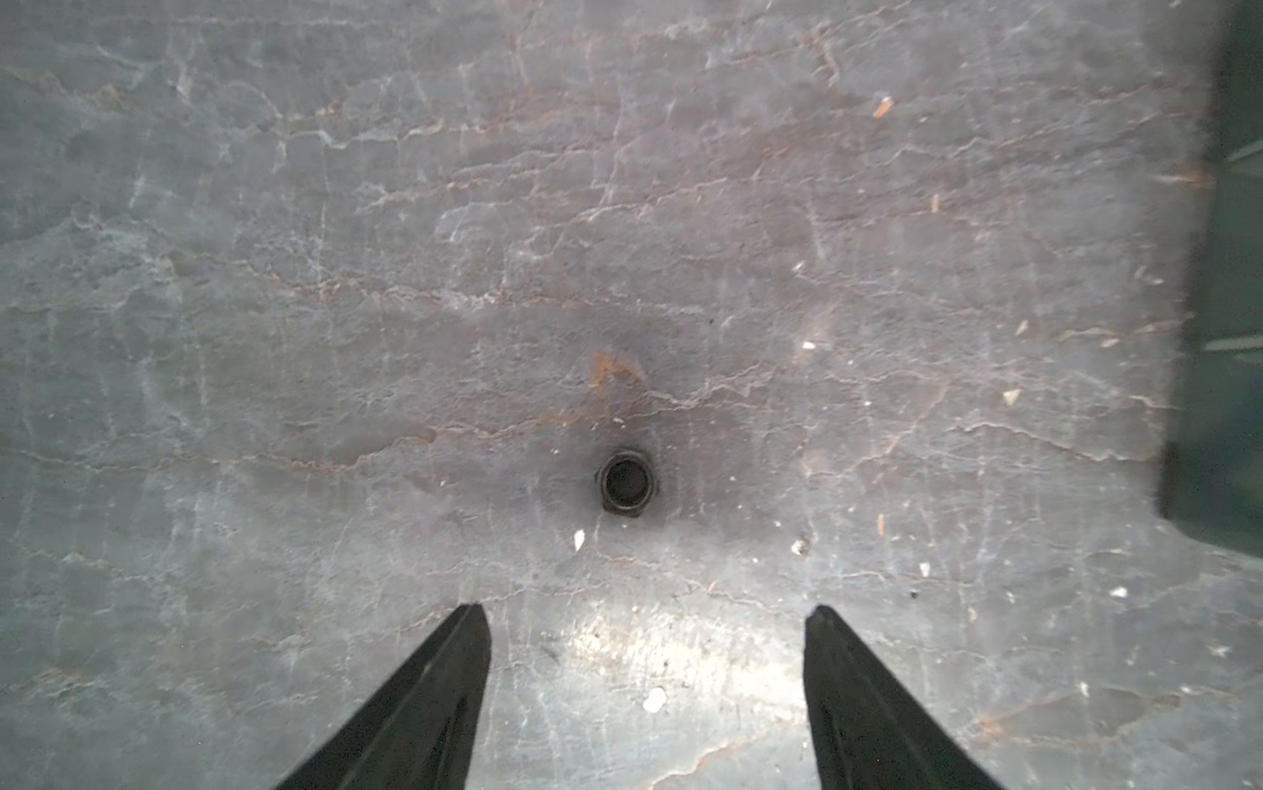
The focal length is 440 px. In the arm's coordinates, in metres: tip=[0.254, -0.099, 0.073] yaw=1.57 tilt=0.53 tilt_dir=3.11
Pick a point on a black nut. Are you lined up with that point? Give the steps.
Black nut: at (625, 478)
Going straight down, the gripper lands at: (632, 545)
Error right in the picture ≈ -0.002 m
Error up in the picture ≈ 0.023 m
Picture right, in the arm's axes = (cos(yaw), sin(yaw)) = (cos(1.57), sin(1.57)) = (0.001, 1.000)
Picture up, in the arm's axes = (-sin(yaw), cos(yaw)) = (-1.000, 0.001)
Move = error right × picture right + error up × picture up = -0.002 × (0.001, 1.000) + 0.023 × (-1.000, 0.001) = (-0.023, -0.002) m
Goal = tip + move = (0.254, -0.099) + (-0.023, -0.002) = (0.231, -0.101) m
Distance to move = √((-0.023)² + (-0.002)²) = 0.023 m
Lined up (within 0.02 m)? 0.023 ≥ 0.02, so no
